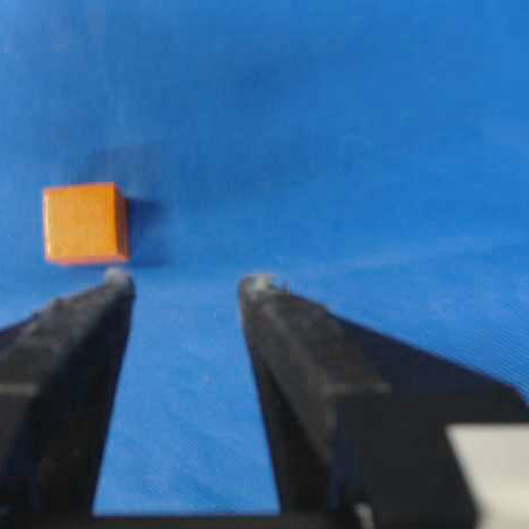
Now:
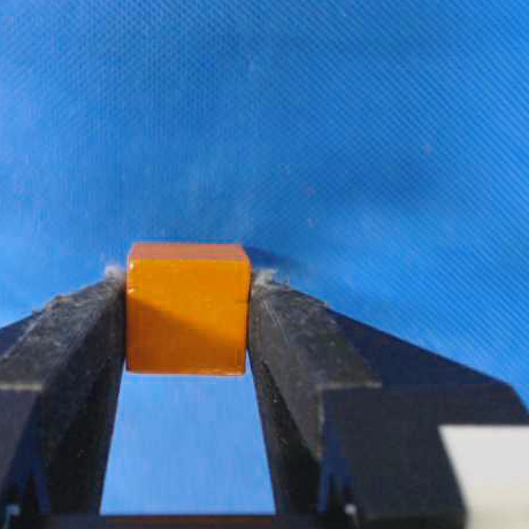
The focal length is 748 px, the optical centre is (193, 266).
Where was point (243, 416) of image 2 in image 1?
[165, 341]
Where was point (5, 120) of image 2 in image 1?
out of view
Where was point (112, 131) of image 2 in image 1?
[43, 167]
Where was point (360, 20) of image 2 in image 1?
[179, 70]
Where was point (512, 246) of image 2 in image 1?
[316, 187]
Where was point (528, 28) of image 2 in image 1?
[284, 52]
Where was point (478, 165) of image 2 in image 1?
[278, 139]
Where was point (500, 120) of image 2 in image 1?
[283, 109]
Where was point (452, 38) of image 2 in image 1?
[238, 68]
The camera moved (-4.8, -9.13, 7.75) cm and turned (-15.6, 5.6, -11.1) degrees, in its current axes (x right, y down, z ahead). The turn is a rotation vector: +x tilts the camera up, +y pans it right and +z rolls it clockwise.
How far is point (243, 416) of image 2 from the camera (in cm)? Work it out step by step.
Same point in image 1: (165, 341)
Lens distortion: small
With the camera's turn undone = (165, 341) rotated by (15.6, -5.6, 11.1) degrees = (96, 122)
Parallax in y = 122 - 416 = -294 px
Pixels from centre = 122 - 266 = -144 px
Depth = (focal length * move down - pixels from centre * move ahead) / parallax = (748 * (-9.13) - (-144) * 7.75) / (-294) = (-6829.24 - (-1116)) / (-294) = -5713.24 / (-294) = 19.4 cm
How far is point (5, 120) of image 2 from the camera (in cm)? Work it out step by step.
Same point in image 1: out of view, so can't triangulate
Estimated depth ≈ 17.5 cm
